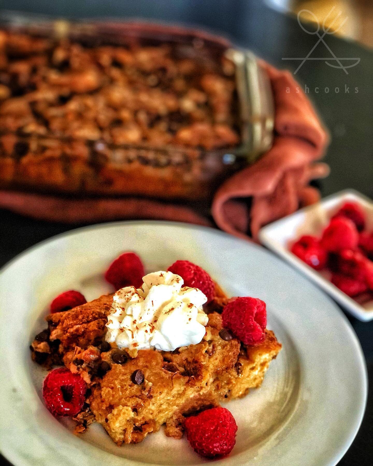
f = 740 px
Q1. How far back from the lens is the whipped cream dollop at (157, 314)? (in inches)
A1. Roughly 11.9in.

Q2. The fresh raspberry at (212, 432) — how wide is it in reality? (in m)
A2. Probably around 0.021m.

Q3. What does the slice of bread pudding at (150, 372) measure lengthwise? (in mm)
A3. Around 98mm long.

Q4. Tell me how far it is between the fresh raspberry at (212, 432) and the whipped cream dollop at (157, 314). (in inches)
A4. Roughly 2.1in.

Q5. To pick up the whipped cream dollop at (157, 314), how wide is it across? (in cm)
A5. It's about 4.0cm across.

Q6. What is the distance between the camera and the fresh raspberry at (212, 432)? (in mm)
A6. Somewhere near 302mm.

